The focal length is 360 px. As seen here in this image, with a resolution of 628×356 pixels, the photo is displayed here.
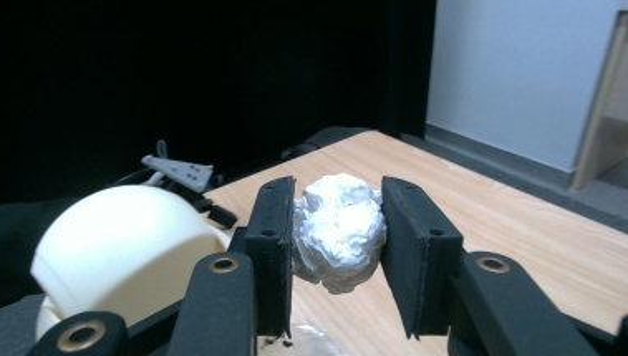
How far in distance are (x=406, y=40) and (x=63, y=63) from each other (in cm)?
122.5

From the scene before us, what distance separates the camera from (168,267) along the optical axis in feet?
0.674

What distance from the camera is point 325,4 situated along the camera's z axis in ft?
4.445

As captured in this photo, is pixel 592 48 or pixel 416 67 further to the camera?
pixel 416 67

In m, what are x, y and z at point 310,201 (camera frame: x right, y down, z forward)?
(-0.001, 0.007, 0.102)

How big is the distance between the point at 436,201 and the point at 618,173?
1.445 m

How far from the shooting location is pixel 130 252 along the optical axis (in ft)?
0.634

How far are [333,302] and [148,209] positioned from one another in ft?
0.820

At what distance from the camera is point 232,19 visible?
3.918 ft

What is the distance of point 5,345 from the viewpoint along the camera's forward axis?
43.01 inches

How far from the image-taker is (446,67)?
5.601 ft

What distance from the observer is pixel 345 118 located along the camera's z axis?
162.1 centimetres

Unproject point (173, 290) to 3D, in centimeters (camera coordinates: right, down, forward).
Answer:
(-8.4, 6.7, 21.1)

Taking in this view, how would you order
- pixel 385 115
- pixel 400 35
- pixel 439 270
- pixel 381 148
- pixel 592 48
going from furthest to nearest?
pixel 385 115 > pixel 400 35 > pixel 592 48 > pixel 381 148 > pixel 439 270

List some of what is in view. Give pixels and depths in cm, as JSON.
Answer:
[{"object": "crumpled white paper ball", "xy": [338, 229], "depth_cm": 9.3}]

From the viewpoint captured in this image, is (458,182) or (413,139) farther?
(413,139)

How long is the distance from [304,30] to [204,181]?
3.543 feet

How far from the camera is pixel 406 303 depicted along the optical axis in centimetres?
8.3
